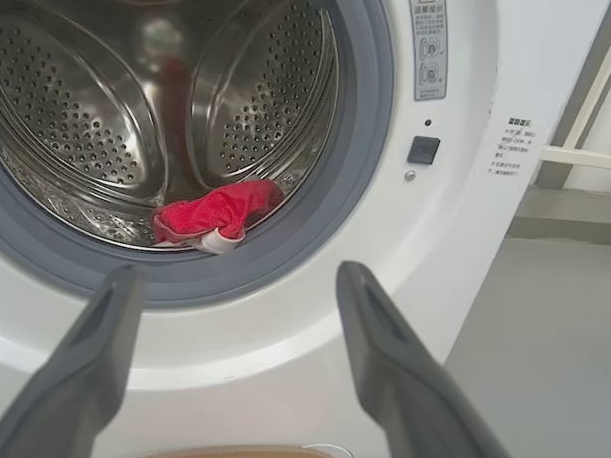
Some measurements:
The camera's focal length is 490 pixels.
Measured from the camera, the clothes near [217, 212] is 453mm away.
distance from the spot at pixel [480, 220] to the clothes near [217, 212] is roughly 231mm
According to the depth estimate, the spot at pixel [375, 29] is 351mm from the camera.
